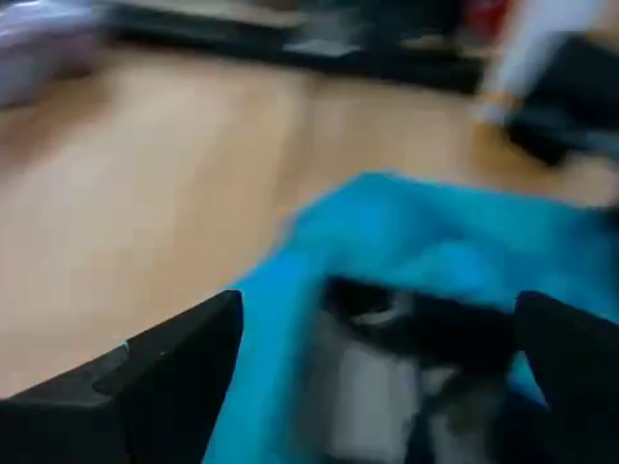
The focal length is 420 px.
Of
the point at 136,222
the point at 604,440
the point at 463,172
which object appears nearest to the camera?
the point at 604,440

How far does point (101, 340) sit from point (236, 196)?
0.353 feet

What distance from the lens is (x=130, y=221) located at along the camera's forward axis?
217mm

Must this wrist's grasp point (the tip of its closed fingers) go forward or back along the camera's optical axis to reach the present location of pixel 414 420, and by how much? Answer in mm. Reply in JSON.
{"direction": "forward", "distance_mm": 35}

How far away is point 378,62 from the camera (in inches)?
15.09

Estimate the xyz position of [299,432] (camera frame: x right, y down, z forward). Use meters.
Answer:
(-0.003, 0.067, 0.139)

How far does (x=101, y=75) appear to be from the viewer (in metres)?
0.354

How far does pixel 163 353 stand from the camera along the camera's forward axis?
0.073 metres

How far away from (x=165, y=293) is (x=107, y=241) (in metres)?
0.046

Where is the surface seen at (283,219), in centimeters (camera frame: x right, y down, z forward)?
(-1.4, -0.7, 23.0)

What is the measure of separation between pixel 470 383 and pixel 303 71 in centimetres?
33.4

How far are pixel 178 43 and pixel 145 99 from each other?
0.096 metres

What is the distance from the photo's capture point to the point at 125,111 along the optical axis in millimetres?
309

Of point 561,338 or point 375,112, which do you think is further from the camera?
point 375,112

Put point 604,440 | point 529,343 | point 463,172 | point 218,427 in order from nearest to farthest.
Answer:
1. point 604,440
2. point 529,343
3. point 218,427
4. point 463,172

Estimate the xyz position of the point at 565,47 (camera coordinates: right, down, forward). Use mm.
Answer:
(96, -69, 148)

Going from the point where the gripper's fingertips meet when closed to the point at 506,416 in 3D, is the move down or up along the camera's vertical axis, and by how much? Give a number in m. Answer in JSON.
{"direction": "down", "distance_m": 0.046}

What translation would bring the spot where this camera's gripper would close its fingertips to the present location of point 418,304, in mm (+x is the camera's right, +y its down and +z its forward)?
(29, 12, 71)

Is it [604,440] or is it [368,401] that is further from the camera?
[368,401]

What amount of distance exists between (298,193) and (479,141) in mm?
173

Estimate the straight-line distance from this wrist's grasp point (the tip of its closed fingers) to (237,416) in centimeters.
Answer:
6.8

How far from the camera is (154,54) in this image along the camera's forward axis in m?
0.399

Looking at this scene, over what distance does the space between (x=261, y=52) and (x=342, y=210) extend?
0.243 metres

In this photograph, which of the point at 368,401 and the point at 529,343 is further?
the point at 368,401

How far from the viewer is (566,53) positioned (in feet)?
0.480

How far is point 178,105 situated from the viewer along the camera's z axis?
0.326m

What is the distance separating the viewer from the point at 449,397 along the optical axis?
14.8cm
